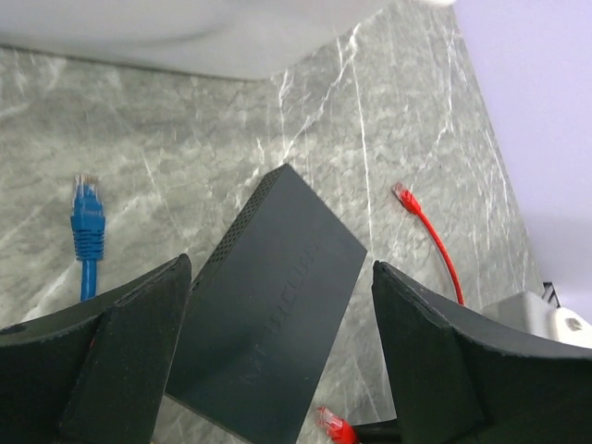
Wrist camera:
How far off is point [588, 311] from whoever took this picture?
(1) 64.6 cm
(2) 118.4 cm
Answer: 1
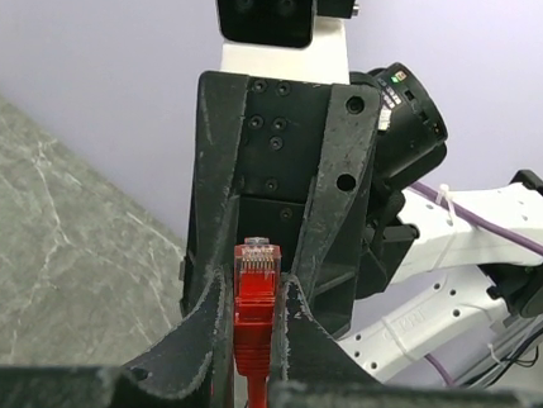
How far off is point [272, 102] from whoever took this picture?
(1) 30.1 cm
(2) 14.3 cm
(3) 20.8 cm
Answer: 3
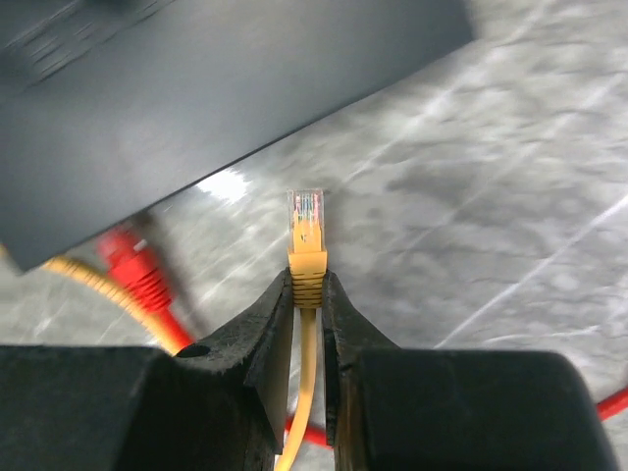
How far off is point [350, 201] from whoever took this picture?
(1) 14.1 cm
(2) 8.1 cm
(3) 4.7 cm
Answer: 1
